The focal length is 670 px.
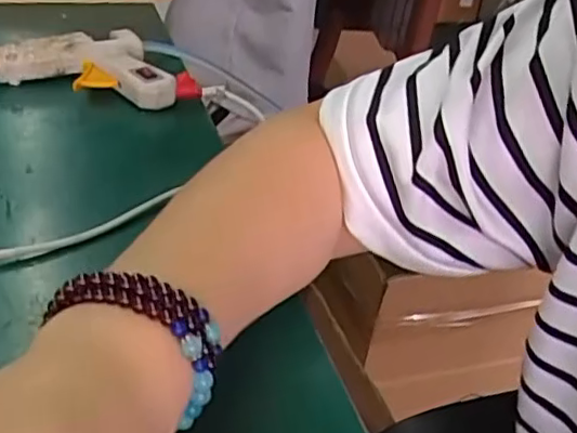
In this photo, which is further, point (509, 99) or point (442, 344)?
point (442, 344)

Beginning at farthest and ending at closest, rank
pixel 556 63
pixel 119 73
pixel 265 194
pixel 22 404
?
pixel 119 73
pixel 265 194
pixel 556 63
pixel 22 404

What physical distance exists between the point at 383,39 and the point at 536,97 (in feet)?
3.356

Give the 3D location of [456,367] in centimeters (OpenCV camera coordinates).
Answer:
(24.5, 22.1, 99.3)

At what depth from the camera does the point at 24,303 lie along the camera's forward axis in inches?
12.10

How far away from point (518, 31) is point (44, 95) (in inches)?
13.84

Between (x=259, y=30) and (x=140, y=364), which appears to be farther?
(x=259, y=30)

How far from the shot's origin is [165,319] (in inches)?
7.85

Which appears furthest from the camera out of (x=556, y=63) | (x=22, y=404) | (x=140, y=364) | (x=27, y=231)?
(x=27, y=231)

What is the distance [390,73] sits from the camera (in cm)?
31.5

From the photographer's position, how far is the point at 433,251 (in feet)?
1.042

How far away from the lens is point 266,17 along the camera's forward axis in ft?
3.326

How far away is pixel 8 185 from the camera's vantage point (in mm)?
384

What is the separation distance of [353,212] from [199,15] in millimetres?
776

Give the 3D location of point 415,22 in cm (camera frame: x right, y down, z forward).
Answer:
(21.8, -33.6, 116.3)

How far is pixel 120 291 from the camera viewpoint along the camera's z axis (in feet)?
0.668

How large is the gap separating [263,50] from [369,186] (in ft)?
2.592

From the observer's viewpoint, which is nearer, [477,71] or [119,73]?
[477,71]

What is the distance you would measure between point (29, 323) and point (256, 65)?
822mm

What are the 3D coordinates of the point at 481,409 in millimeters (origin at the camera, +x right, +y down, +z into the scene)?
(134, 135, 476)

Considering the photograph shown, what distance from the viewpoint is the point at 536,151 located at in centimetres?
26.4

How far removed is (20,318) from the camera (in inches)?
11.82

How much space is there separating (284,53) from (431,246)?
83.4 cm
